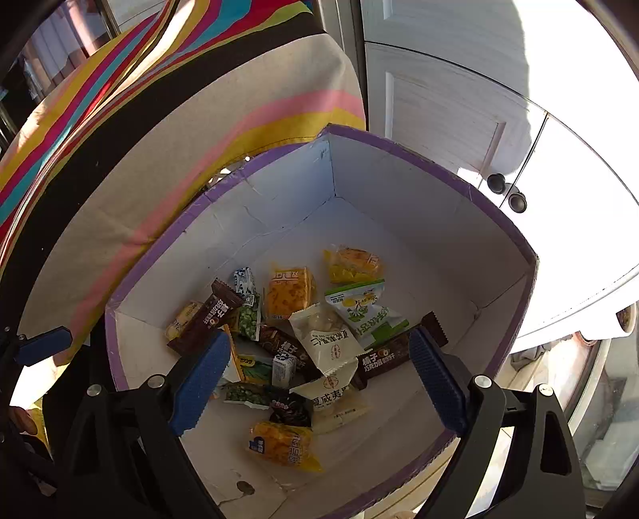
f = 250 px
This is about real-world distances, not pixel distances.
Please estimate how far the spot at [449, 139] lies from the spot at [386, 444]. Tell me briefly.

Roughly 36.0cm.

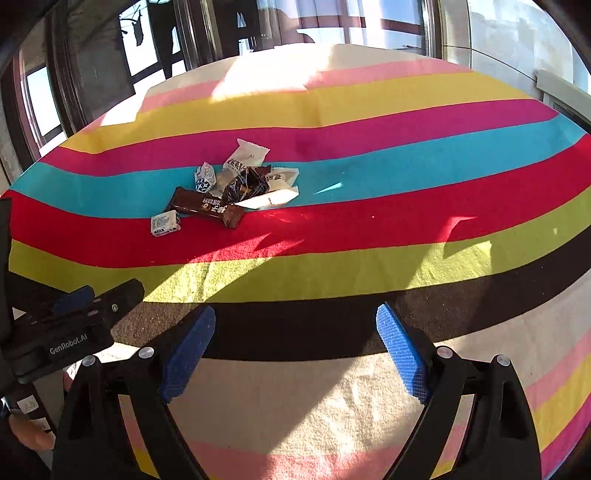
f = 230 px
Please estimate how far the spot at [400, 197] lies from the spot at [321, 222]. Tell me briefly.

Roughly 8.9cm.

